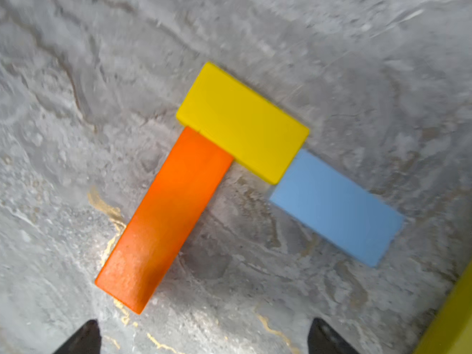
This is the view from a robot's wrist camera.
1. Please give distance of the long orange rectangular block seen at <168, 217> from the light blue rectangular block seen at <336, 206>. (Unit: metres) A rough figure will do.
0.08 metres or so.
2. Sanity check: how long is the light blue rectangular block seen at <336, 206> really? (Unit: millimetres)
It's 60 millimetres long.
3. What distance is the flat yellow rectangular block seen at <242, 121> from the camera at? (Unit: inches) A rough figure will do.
5 inches from the camera.
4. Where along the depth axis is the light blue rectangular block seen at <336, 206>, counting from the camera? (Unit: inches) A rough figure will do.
5 inches, roughly.
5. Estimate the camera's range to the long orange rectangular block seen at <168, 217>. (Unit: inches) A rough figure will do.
Somewhere near 5 inches.
